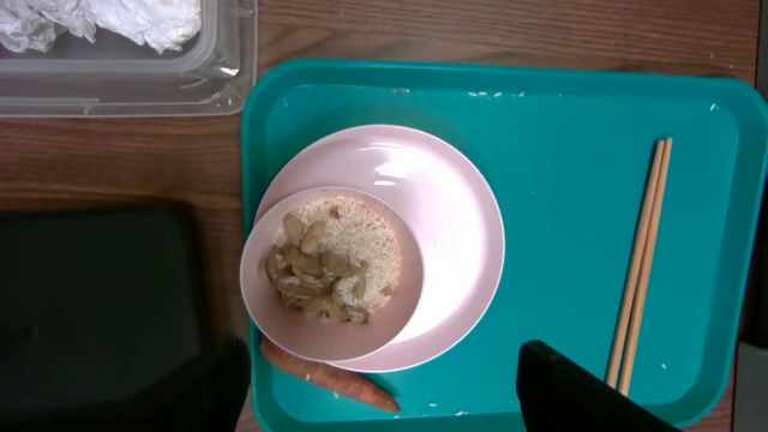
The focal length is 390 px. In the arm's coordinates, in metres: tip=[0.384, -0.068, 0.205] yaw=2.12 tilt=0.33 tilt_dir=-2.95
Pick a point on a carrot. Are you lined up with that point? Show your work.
Carrot: pixel (342, 382)
Spot straight below the gripper: (353, 225)
Offset right in the image: about -0.009 m
Offset up in the image: about -0.122 m
Image right, in the arm's axes = (cos(yaw), sin(yaw)) = (cos(2.12), sin(2.12)) = (-0.522, 0.853)
Image up, in the arm's axes = (-sin(yaw), cos(yaw)) = (-0.853, -0.522)
Move = offset right * image right + offset up * image up = -0.009 * (-0.522, 0.853) + (-0.122) * (-0.853, -0.522) = (0.109, 0.056) m
Target = tip + move = (0.384, -0.068) + (0.109, 0.056) = (0.493, -0.012) m
Length of the move = sqrt(0.109^2 + 0.056^2) = 0.123 m
Lined up (within 0.02 m)? 0.123 >= 0.02, so no
